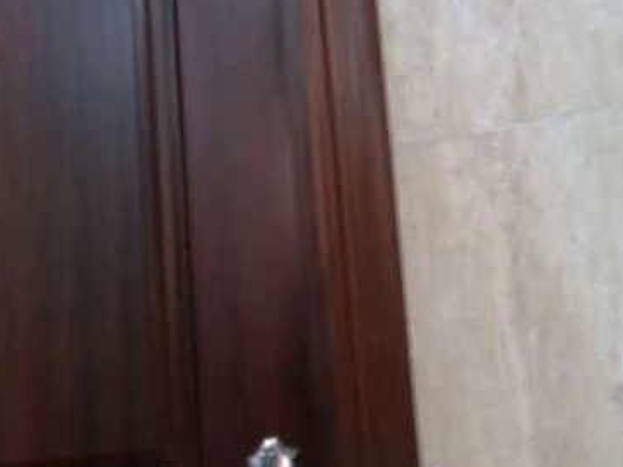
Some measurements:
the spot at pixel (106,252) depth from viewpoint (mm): 528
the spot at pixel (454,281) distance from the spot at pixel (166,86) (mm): 311
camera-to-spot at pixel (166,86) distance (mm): 549
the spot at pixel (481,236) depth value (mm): 419
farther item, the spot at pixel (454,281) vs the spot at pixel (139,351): spot at pixel (139,351)
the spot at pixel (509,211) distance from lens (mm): 421
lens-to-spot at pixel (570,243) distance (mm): 415
